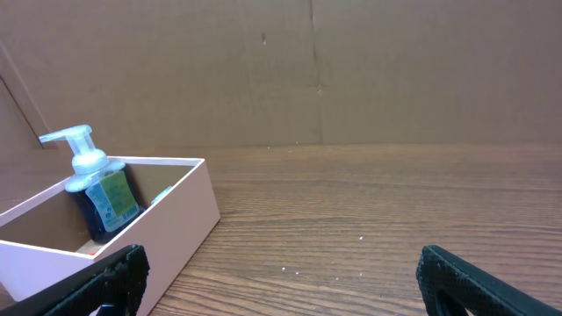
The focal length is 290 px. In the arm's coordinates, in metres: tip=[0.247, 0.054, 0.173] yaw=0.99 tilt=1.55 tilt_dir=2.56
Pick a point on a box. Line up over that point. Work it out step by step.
Box: pixel (167, 229)
Where the gripper would land: below the image
Error right in the image ≈ -0.145 m
Error up in the image ≈ 0.185 m
Image right, in the arm's axes = (cos(yaw), sin(yaw)) = (cos(0.99), sin(0.99)) = (0.549, 0.836)
Image up, in the arm's axes = (-sin(yaw), cos(yaw)) = (-0.836, 0.549)
Move = error right · image right + error up · image up = -0.145 · (0.549, 0.836) + 0.185 · (-0.836, 0.549) = (-0.234, -0.020) m
New position = tip + move = (0.247, 0.054) + (-0.234, -0.020) = (0.013, 0.034) m
Distance to move = √((-0.234)² + (-0.020)²) = 0.235 m
Lined up before the move (within 0.02 m)? 0.235 ≥ 0.02, so no
